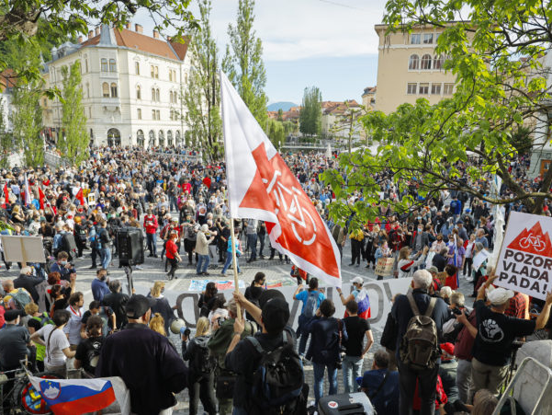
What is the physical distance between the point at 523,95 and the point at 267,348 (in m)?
4.27

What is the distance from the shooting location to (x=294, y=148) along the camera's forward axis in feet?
202

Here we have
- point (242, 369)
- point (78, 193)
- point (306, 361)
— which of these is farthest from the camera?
point (78, 193)

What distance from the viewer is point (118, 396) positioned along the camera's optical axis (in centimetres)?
329

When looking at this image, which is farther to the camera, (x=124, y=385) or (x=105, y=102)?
(x=105, y=102)

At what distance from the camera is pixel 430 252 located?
33.4ft

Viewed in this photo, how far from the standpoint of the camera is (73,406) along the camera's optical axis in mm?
3572

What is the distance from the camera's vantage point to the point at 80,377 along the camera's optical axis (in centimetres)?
460

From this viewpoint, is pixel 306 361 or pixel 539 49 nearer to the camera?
pixel 539 49

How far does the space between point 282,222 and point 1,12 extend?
4423 mm

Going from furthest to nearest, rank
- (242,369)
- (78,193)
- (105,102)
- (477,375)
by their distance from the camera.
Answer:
(105,102)
(78,193)
(477,375)
(242,369)

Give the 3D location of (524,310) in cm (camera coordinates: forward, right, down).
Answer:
(496, 307, 127)

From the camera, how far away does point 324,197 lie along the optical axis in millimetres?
18380

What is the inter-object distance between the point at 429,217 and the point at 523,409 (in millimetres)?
11900

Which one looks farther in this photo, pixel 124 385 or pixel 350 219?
pixel 350 219

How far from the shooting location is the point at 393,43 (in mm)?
45019

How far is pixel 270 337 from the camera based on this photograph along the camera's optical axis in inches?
116

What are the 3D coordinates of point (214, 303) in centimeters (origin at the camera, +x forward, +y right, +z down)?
(548, -85, 132)

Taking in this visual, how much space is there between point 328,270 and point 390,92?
156 feet

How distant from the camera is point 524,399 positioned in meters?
3.12

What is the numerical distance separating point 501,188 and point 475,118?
20008 millimetres

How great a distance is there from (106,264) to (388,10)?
34.0ft

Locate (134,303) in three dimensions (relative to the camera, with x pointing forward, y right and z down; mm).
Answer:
(3316, -1186, 801)
